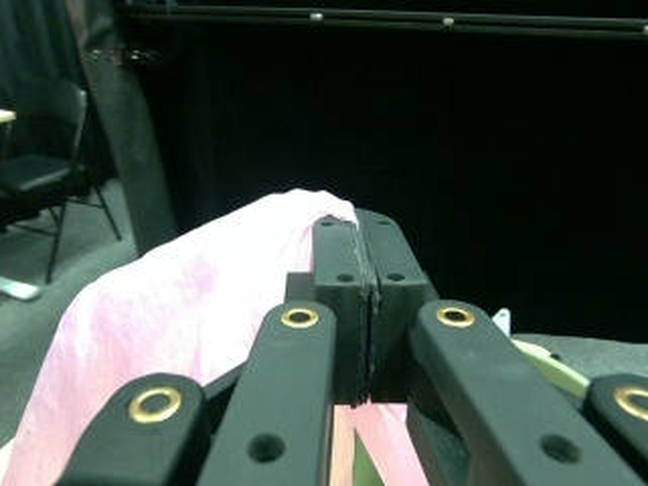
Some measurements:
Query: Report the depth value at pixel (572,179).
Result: 110.8 cm
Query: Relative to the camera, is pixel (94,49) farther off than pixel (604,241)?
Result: yes
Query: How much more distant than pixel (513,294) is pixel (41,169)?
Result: 55.3 cm
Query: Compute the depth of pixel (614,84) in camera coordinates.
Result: 98.3 cm
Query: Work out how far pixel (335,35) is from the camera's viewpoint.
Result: 115.2 cm
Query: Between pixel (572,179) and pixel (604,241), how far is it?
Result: 19.9 cm
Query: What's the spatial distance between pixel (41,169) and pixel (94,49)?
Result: 77.0 cm
